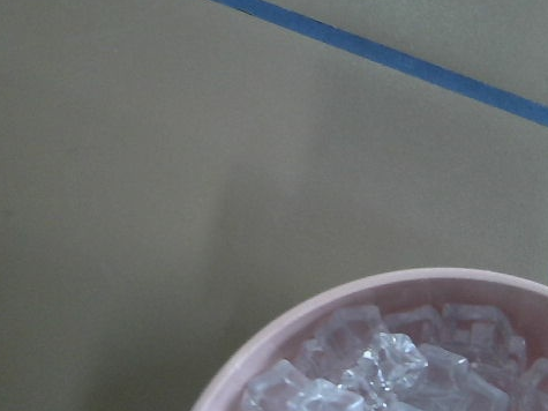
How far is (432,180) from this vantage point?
0.286 m

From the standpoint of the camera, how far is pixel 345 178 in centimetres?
28.8

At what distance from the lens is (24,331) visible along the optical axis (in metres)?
0.290

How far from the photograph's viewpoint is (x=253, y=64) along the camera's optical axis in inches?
11.67

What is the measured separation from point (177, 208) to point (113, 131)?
5.5cm

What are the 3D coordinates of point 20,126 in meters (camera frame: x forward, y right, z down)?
(0.300, -0.140, -0.044)

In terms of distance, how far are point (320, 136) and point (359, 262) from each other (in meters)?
0.071

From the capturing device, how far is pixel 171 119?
296mm

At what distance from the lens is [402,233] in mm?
284

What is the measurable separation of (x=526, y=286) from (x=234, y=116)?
6.86 inches

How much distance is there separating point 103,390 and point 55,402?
0.087ft

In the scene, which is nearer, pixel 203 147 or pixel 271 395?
pixel 271 395

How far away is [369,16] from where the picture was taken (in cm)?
29.5

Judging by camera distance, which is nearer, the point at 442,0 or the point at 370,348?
the point at 370,348

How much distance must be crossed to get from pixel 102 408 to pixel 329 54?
227 mm

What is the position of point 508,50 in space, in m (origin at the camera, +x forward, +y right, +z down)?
(0.290, 0.127, -0.084)

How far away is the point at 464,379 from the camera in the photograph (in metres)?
0.226

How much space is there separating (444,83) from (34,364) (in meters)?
0.269

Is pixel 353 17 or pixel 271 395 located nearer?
pixel 271 395

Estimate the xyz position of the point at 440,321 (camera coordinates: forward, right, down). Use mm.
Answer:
(234, 74, 52)

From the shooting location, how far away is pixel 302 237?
11.29 inches
